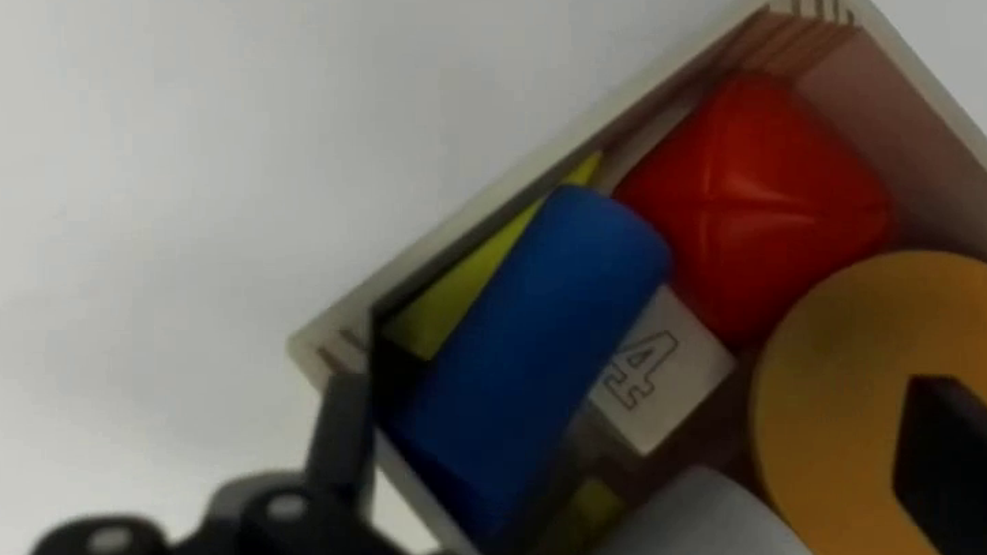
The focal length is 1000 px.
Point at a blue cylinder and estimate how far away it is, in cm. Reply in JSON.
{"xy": [476, 424], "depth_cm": 17.8}
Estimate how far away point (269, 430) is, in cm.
24.6
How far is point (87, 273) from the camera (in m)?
0.25
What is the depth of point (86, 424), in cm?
24.5
